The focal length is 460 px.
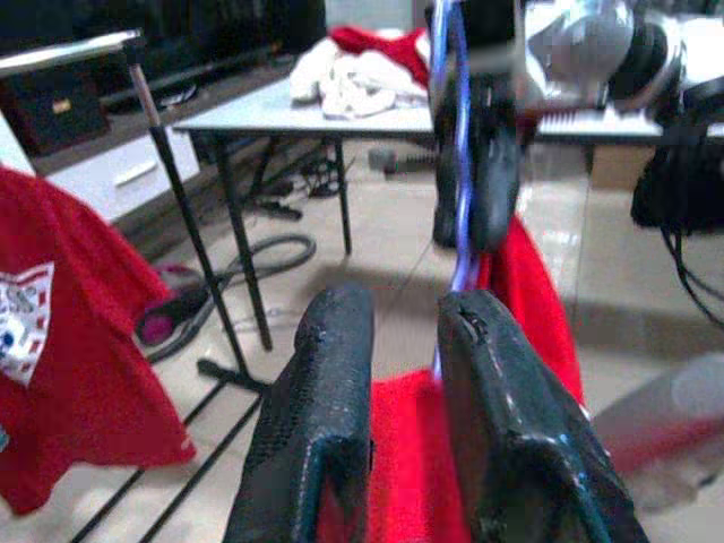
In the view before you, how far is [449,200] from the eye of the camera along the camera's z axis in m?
0.207

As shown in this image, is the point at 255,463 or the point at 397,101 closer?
the point at 255,463

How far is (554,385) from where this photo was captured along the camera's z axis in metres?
0.065

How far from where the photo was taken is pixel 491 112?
223 mm

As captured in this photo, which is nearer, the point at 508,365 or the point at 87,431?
the point at 508,365

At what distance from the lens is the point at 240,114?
3.353 feet

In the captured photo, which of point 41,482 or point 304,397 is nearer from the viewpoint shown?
point 304,397

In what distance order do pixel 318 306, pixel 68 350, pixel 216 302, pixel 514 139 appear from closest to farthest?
1. pixel 318 306
2. pixel 514 139
3. pixel 68 350
4. pixel 216 302

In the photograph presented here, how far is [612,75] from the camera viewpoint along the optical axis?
308 millimetres

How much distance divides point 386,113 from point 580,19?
651mm

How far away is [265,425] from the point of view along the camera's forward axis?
0.212 ft

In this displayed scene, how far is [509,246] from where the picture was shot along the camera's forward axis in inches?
9.28

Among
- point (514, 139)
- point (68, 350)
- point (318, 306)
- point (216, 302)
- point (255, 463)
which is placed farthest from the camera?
point (216, 302)

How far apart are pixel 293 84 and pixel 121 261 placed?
546 millimetres

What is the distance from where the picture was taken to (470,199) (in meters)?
0.203

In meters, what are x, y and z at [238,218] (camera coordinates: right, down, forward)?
(-0.324, -0.130, 1.157)

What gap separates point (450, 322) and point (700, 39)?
33.3cm

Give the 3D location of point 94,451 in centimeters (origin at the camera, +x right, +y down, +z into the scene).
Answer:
(-51.1, 34.2, 85.6)

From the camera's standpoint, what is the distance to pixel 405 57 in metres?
0.899

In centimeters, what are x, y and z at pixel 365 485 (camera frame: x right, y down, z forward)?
(0.0, 2.9, 6.1)

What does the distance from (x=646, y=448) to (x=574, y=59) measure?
13.49 inches

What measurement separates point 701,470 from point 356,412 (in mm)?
465

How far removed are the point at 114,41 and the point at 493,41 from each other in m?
0.812
